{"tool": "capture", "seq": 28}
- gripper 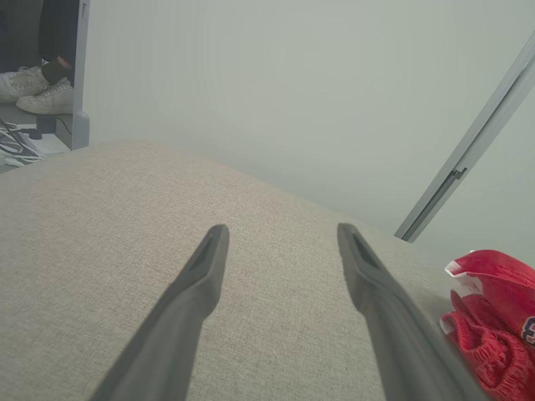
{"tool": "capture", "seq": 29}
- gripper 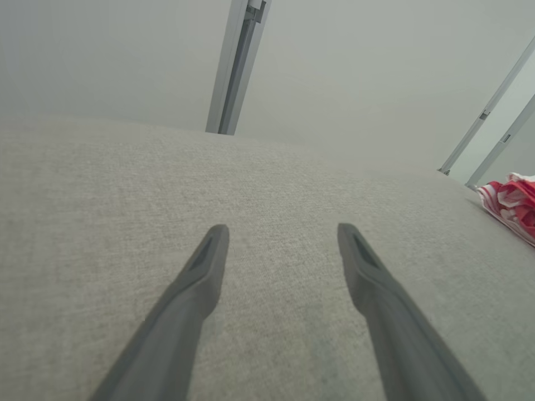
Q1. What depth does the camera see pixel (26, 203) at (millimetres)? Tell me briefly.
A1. The picture puts pixel (26, 203) at a depth of 129 millimeters.

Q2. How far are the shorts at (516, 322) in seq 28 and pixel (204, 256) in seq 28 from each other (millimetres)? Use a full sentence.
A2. Going straight from the shorts at (516, 322) in seq 28 to pixel (204, 256) in seq 28 covers 300 millimeters.

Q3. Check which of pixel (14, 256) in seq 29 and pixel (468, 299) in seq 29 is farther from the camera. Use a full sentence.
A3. Seen from the camera, of pixel (14, 256) in seq 29 and pixel (468, 299) in seq 29 the further one is pixel (468, 299) in seq 29.

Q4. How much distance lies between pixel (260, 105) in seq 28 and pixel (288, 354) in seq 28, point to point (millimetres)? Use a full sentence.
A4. The segment joining pixel (260, 105) in seq 28 and pixel (288, 354) in seq 28 has a length of 608 millimeters.

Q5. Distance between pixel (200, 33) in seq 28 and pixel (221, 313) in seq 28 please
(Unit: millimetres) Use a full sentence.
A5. Measured in 3D, the distance from pixel (200, 33) in seq 28 to pixel (221, 313) in seq 28 is 652 millimeters.

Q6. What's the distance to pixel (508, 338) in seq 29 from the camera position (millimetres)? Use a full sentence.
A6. The picture puts pixel (508, 338) in seq 29 at a depth of 146 millimeters.

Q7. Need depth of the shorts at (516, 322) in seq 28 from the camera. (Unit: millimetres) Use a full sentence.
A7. In camera coordinates, the shorts at (516, 322) in seq 28 has a depth of 223 millimeters.

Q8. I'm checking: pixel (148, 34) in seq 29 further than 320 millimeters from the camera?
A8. Yes

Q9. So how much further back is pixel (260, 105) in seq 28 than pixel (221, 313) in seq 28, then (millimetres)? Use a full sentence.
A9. Relative to pixel (221, 313) in seq 28, pixel (260, 105) in seq 28 is further back by 475 millimeters.

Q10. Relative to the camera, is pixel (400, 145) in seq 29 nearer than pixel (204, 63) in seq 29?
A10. No

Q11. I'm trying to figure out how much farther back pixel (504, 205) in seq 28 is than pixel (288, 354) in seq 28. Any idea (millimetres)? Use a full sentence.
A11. Measured from the camera, pixel (504, 205) in seq 28 sits behind pixel (288, 354) in seq 28 by 482 millimeters.

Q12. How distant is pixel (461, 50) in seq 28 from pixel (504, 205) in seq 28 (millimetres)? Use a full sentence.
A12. The distance from pixel (504, 205) in seq 28 to pixel (461, 50) in seq 28 is 425 millimeters.

